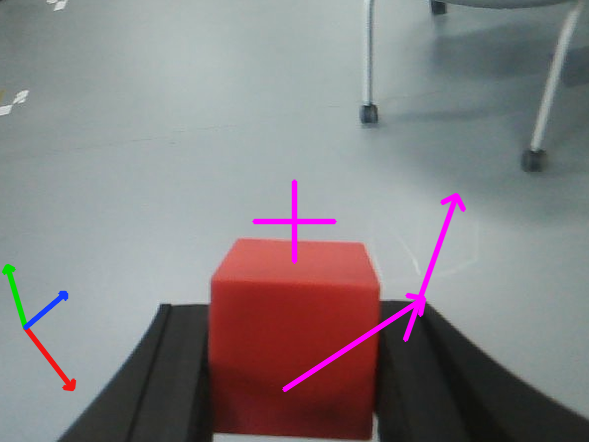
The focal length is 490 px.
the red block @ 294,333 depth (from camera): 0.4 feet
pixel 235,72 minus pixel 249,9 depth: -1.0 feet
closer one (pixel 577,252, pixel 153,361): Pixel 153,361
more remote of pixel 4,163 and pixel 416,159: Pixel 4,163
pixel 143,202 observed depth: 4.9 feet
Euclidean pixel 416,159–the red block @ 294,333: 4.1 feet
